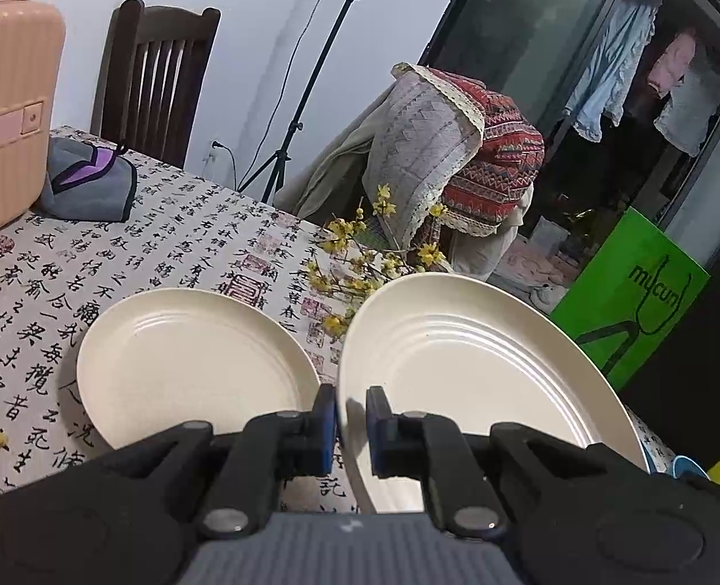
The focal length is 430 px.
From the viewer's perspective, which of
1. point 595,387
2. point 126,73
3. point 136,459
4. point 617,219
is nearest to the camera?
point 136,459

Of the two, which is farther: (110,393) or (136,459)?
(110,393)

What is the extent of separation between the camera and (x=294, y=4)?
1.53 m

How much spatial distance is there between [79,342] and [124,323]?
0.151 feet

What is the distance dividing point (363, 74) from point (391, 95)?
0.68 meters

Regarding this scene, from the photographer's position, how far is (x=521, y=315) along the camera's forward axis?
255 mm

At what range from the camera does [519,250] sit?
363.4cm

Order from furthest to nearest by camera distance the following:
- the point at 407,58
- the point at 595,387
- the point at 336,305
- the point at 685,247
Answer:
the point at 685,247 > the point at 407,58 > the point at 336,305 > the point at 595,387

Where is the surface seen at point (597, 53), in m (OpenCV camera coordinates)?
(1.524, -1.518, 2.111)

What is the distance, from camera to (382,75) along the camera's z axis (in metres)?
1.67

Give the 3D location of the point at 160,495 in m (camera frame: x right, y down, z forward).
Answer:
(-0.034, 0.034, 0.061)

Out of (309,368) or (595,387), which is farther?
(309,368)

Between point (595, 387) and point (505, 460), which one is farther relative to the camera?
point (595, 387)

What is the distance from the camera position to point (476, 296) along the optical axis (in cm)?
24.8

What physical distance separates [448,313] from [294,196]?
1175 mm

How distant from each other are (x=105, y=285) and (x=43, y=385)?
139 mm

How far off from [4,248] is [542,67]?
217.3 centimetres

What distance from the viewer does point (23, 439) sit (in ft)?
0.73

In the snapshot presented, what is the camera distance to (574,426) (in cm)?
22.9

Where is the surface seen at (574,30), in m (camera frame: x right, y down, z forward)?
(1.062, -1.283, 1.621)

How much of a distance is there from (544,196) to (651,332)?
338.0cm

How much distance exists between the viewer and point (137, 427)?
0.28 m

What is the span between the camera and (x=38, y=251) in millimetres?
361
